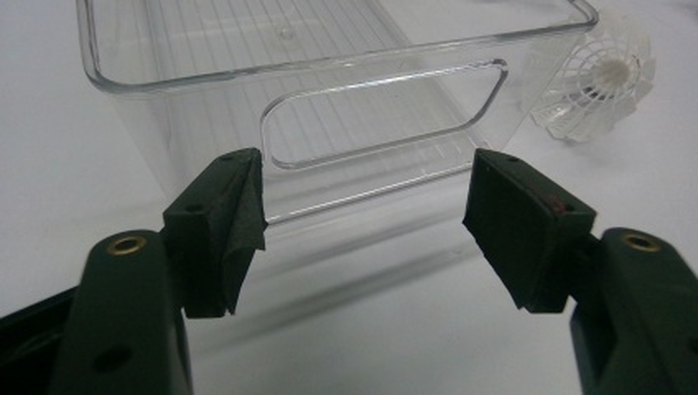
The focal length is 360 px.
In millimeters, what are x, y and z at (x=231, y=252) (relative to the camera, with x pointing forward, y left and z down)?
(82, 27, 13)

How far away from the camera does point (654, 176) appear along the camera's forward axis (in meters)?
0.199

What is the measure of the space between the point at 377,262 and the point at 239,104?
0.290 feet

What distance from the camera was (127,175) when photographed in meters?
0.160

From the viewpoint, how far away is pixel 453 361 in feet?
0.439

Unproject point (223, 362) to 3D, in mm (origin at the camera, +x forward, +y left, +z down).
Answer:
(124, 44, 58)

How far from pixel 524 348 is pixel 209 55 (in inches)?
8.61

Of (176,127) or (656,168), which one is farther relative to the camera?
(656,168)

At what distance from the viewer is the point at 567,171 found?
0.193 meters

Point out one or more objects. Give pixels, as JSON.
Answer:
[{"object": "clear bin", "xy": [330, 99]}]

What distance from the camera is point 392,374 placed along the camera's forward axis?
0.129 metres

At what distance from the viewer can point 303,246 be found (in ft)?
0.499

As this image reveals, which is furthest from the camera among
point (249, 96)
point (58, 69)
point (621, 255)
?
point (58, 69)

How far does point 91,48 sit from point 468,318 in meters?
0.149

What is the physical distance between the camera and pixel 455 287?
15.0 cm

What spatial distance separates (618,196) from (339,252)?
6.01 inches

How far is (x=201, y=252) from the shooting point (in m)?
0.074

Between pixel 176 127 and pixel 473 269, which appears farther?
pixel 473 269
